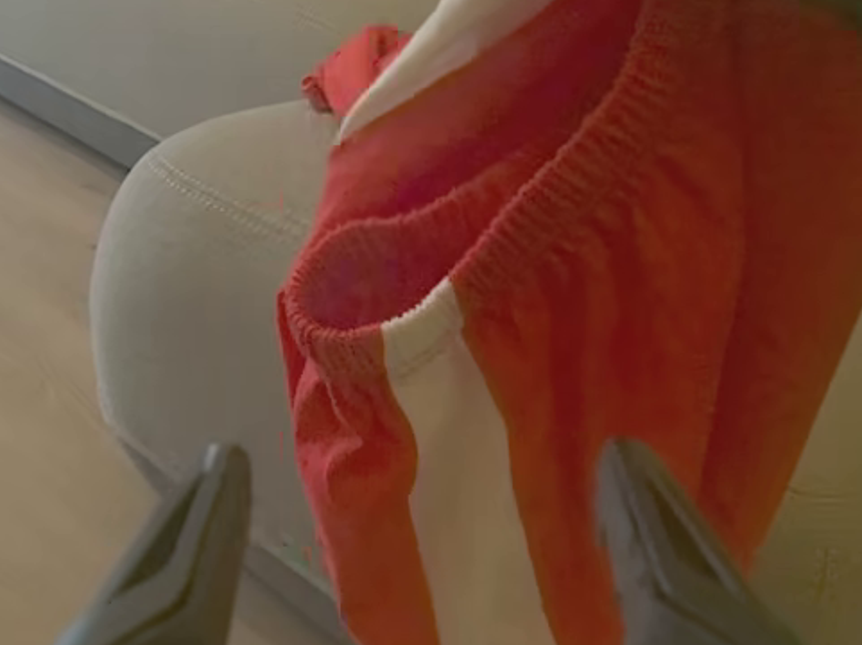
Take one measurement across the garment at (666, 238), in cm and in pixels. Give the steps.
Physical size ≈ 12.6 cm
Opposite edges: (357, 101), (852, 321)
Size in the image = sqrt((852 - 357)^2 + (321 - 101)^2) = 542 px
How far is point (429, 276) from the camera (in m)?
0.204
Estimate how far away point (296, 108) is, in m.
0.652
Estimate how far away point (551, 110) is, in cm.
19.1
